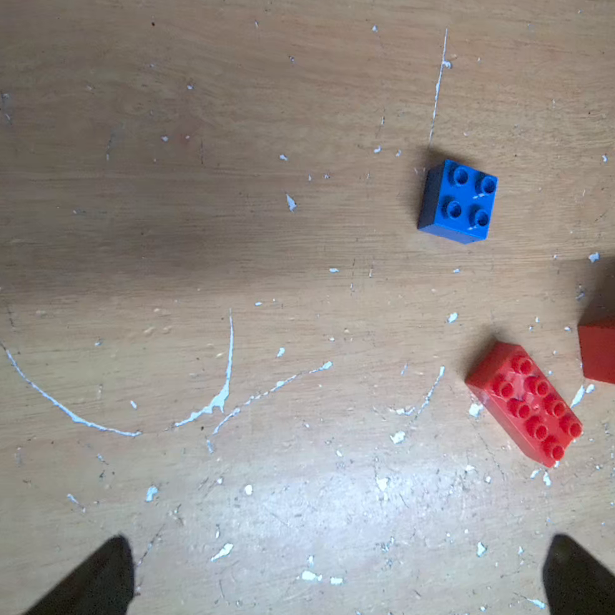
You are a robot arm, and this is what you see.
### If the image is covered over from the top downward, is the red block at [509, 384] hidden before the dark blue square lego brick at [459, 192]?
no

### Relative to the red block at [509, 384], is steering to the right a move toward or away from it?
toward

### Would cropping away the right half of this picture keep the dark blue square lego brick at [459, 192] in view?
no

